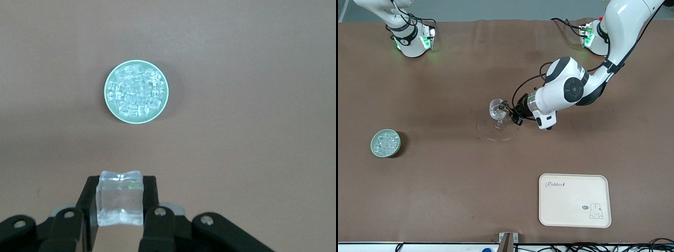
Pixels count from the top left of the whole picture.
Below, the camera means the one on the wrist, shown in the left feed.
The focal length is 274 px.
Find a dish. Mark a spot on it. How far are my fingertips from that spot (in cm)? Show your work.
Where the fingertips would meet: pixel (121, 190), depth ≈ 16.4 cm
Dish: pixel (109, 90), depth ≈ 57.2 cm
Ahead = object depth - fingertip depth = 57.2 - 16.4 = 40.8 cm
Right of the fingertips ≈ -5.1 cm
Down from the fingertips ≈ -6.1 cm
Straight-line distance = √(ahead² + right² + down²) = √(40.8² + (-5.1)² + (-6.1)²) = 41.6 cm
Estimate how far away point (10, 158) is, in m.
0.630
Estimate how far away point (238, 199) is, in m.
0.649
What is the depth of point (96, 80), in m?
0.616
